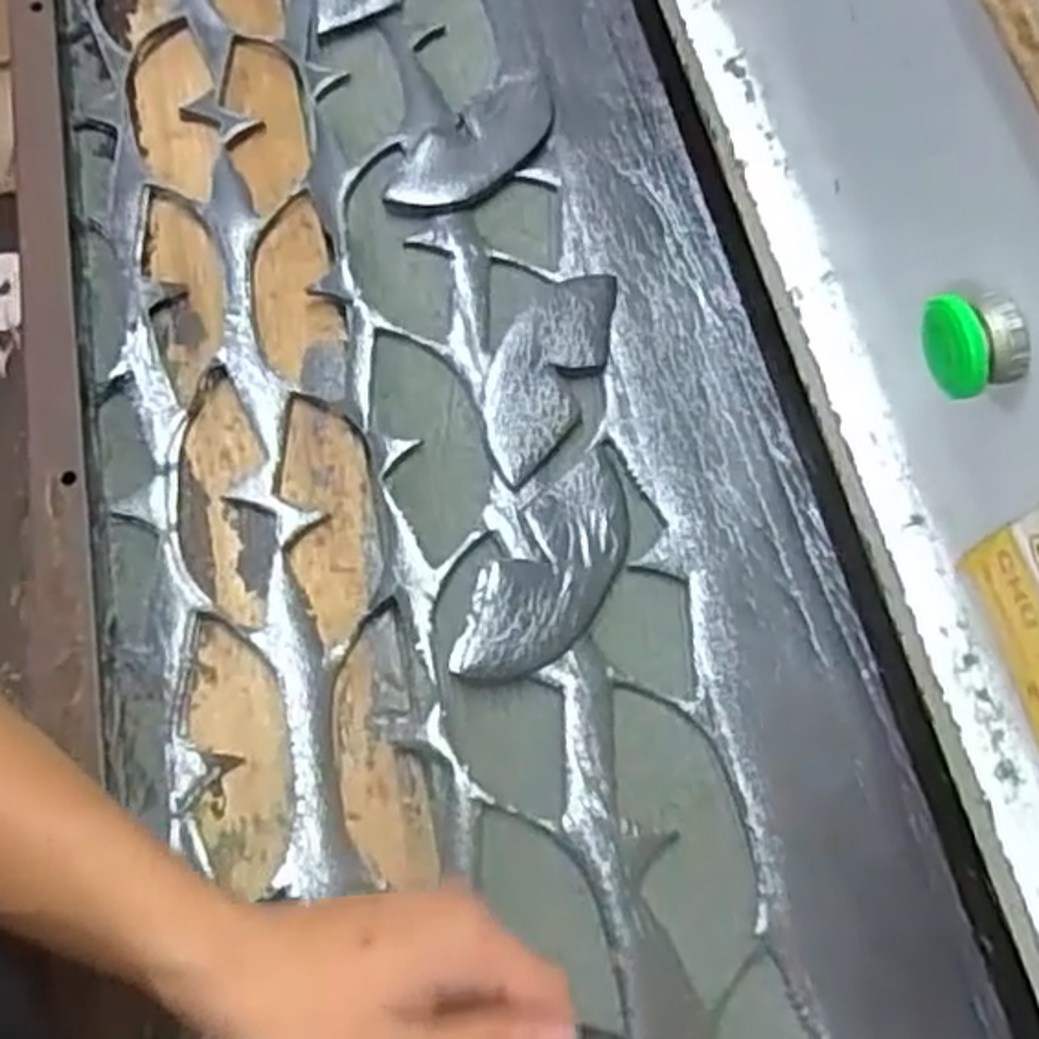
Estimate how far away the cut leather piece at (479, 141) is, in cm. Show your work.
Edge pixels: (389, 204), (550, 92)
Actual span: about 12.5 cm
Span in the image = sqrt((550 - 389)^2 + (204 - 92)^2) = 196 px
Focal length: about 1070 px
Depth = focal length * actual span / span in the image = 1070 * 12.5 / 196 = 68.2 cm
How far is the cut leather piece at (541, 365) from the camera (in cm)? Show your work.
Edge pixels: (609, 275), (511, 488)
Actual span: about 13.4 cm
Span in the image = sqrt((609 - 511)^2 + (488 - 275)^2) = 234 px
Depth = focal length * actual span / span in the image = 1070 * 13.4 / 234 = 61.3 cm
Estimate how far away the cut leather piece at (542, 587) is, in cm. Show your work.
Edge pixels: (614, 464), (463, 680)
Actual span: about 13.8 cm
Span in the image = sqrt((614 - 463)^2 + (680 - 464)^2) = 264 px
Depth = focal length * actual span / span in the image = 1070 * 13.8 / 264 = 55.9 cm
